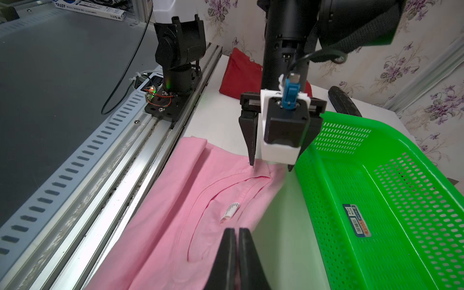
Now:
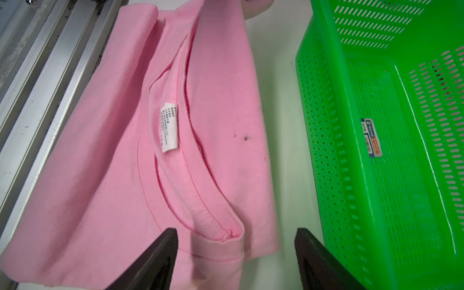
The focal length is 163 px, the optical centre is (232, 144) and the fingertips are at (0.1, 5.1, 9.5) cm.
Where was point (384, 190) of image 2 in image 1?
[381, 268]
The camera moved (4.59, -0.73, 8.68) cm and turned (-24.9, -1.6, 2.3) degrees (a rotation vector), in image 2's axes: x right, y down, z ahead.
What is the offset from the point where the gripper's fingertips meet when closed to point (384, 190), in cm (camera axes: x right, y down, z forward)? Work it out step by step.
In image 1: (381, 268)
Lens distortion: small, but non-square pixels can throw off triangulation
Estimated depth ≈ 22.2 cm
Right of the camera ≈ 20.8 cm
Down from the camera ≈ 5.9 cm
From the fingertips = (right, down, depth) − fingertips = (20.8, 5.9, 22.2) − (0.1, 5.1, 9.5) = (20.7, 0.8, 12.7) cm
Would closing now pinch that exact spot? no
